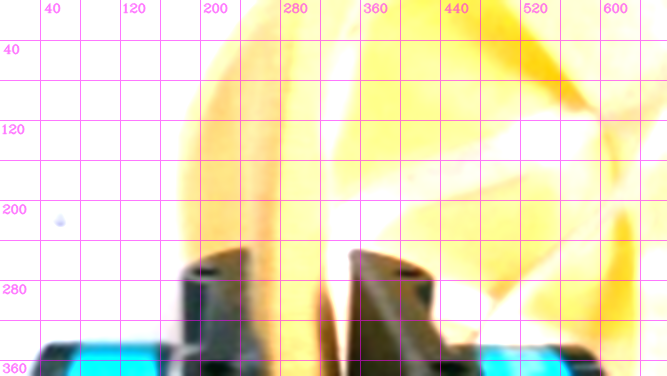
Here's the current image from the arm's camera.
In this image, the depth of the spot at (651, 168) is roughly 0.222 m.
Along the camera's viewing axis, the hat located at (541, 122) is 0.224 m out.
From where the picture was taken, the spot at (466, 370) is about 0.080 m away.
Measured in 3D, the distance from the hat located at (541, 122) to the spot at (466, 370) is 0.154 m.
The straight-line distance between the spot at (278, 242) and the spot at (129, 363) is 0.023 m.
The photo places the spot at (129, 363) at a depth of 0.080 m.
